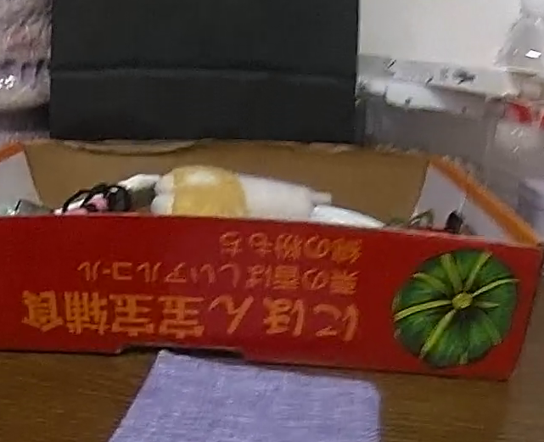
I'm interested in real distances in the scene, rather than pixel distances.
Can you measure the spot at 25,316 to the spot at 436,398? Answer in a sentence.

Taking depth into account, the spot at 25,316 and the spot at 436,398 are 0.194 metres apart.

What's the distance to the spot at 449,397 from the camera position? Answer in a sentence.

The z-distance from the camera to the spot at 449,397 is 0.270 metres.

What's the depth to the spot at 162,295? Answer in a sentence.

In this image, the depth of the spot at 162,295 is roughly 0.275 metres.

Checking: how far is the spot at 436,398 from my camera right now? Answer in a sentence.

From the viewpoint of this photo, the spot at 436,398 is 0.269 metres away.

Guess how far the spot at 25,316 is from the lens. Answer in a sentence.

In camera coordinates, the spot at 25,316 has a depth of 0.279 metres.

What is the Euclidean distance between the spot at 449,397 and the spot at 372,330? Answer in a sentence.

The direct distance between the spot at 449,397 and the spot at 372,330 works out to 0.047 metres.

What's the depth to the spot at 433,237? Answer in a sentence.

Looking through the camera, the spot at 433,237 is about 0.266 metres away.

